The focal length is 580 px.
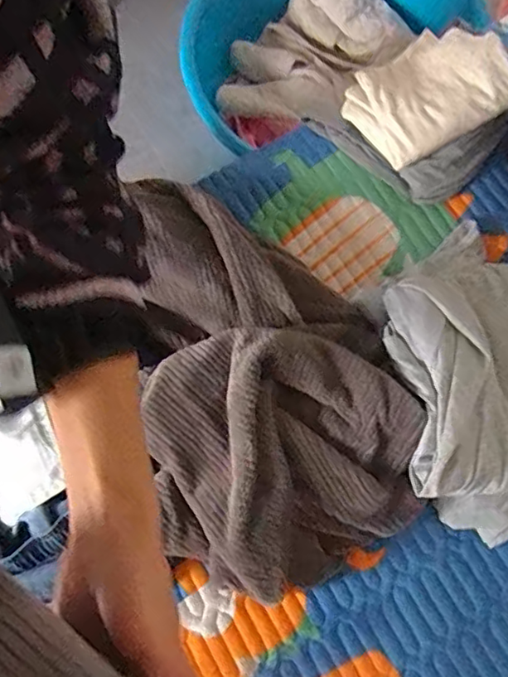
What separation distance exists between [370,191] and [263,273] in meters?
0.186

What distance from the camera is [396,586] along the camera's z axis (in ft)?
1.828

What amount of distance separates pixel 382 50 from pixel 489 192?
26.38 inches

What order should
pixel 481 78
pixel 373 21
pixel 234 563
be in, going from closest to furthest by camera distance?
pixel 234 563
pixel 481 78
pixel 373 21

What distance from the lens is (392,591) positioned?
55.6cm

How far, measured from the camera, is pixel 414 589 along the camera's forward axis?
1.819 ft

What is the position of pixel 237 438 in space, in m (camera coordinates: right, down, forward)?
(-0.014, 0.087, 0.501)

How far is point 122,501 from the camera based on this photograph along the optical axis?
0.301 metres

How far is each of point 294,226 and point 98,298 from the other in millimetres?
394

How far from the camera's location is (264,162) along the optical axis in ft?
2.310

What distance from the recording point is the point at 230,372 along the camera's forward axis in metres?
0.513

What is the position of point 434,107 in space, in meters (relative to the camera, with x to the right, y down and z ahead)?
(0.199, -0.254, 0.636)

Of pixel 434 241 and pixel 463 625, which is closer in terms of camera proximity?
pixel 463 625

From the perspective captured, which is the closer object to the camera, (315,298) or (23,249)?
(23,249)

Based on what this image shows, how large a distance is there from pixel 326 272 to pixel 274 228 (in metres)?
0.080

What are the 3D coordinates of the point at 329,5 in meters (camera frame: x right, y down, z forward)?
(0.159, -0.699, 1.220)

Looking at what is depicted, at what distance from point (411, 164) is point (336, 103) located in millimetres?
598

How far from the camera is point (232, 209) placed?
68.8 cm

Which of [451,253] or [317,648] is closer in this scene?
[317,648]

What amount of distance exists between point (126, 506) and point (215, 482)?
22.6 centimetres

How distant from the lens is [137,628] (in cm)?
26.4

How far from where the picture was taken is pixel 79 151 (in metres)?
0.317

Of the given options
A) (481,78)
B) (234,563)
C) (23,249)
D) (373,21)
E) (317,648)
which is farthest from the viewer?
(373,21)
